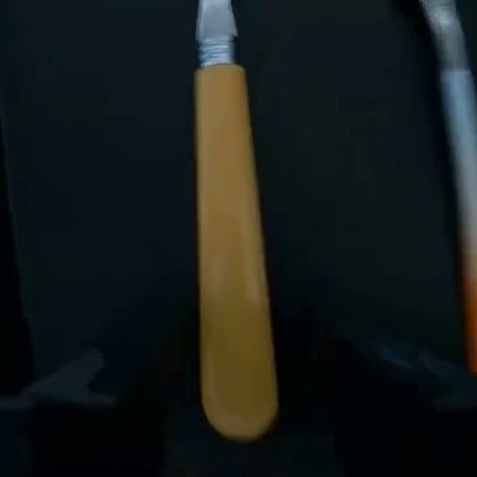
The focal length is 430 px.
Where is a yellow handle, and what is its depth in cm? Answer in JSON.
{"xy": [237, 353], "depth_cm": 9.9}
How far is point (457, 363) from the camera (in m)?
0.107
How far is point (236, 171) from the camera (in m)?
0.107
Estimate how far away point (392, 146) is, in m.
0.114
